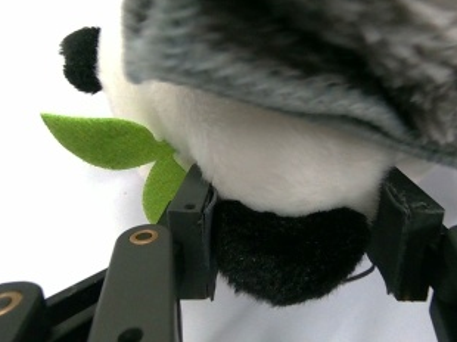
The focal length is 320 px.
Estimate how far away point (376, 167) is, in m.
0.083
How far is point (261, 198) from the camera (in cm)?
8.2
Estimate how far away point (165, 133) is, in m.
0.099
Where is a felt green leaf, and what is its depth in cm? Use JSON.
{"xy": [114, 143], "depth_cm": 9.9}
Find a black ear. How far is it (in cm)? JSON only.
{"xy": [286, 257], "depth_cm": 8.2}
